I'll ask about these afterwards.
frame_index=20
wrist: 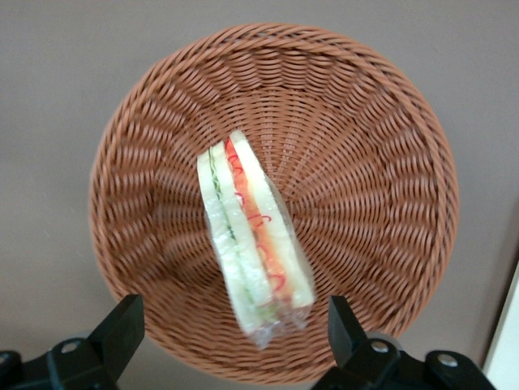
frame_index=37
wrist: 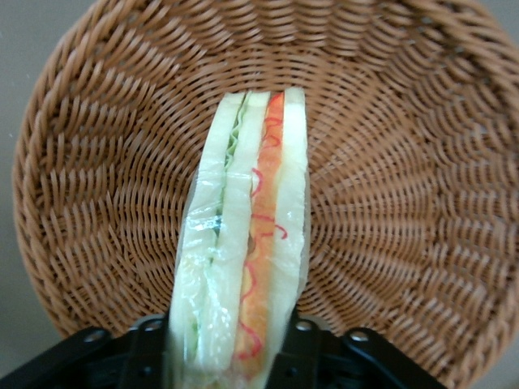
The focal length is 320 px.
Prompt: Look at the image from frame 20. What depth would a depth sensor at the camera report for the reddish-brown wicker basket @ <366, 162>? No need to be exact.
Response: 11 inches

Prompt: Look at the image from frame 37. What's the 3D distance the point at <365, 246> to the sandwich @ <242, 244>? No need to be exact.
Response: 5 inches

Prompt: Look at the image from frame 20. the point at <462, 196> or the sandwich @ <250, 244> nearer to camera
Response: The sandwich @ <250, 244>

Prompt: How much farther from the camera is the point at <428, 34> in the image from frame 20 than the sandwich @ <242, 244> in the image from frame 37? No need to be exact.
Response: 6 inches

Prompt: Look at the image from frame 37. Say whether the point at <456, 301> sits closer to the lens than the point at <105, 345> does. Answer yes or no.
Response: No

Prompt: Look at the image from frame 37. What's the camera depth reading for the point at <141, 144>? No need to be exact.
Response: 8 inches

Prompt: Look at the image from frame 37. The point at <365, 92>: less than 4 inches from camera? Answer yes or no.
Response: No

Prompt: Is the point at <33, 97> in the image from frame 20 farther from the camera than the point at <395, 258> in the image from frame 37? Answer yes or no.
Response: Yes

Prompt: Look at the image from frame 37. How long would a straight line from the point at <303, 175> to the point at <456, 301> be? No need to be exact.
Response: 6 inches

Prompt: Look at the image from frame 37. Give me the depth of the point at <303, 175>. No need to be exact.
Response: 5 inches

